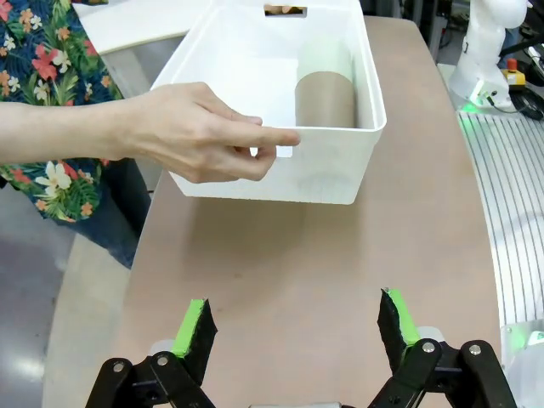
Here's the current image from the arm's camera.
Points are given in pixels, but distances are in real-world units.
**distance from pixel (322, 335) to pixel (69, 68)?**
~69.4 cm

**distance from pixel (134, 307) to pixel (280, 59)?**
~53.9 cm

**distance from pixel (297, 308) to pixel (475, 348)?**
~35.6 cm

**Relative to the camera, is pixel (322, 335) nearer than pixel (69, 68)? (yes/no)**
yes

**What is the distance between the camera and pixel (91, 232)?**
78.3 cm or so.

